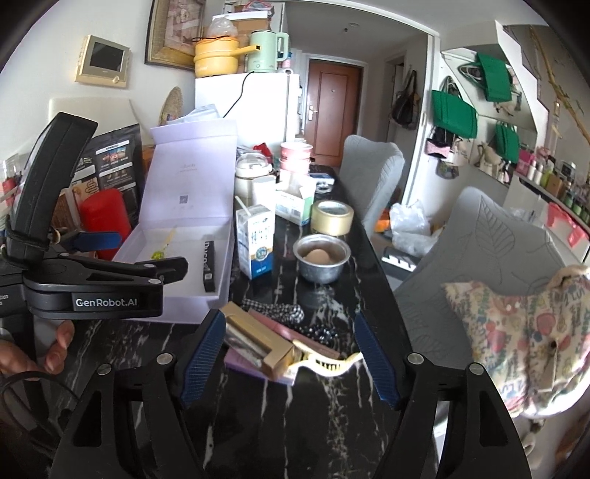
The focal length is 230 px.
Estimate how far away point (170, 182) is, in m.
0.454
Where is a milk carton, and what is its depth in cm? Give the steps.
Pixel: (254, 228)
Edges: (237, 242), (273, 241)
Span in the image = √((273 − 237)² + (242 − 241)²) = 36 px
Real span ≈ 5.9 cm
Depth = focal length × real span / span in the image = 230 × 5.9 / 36 = 37.7 cm
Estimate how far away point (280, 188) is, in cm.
56.7
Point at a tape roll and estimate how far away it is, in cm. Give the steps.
Pixel: (330, 217)
Edges: (311, 212), (351, 222)
Span in the image = √((351 − 311)² + (222 − 212)²) = 41 px
Real span ≈ 9.9 cm
Depth = focal length × real span / span in the image = 230 × 9.9 / 41 = 55.5 cm
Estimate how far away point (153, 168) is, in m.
0.458
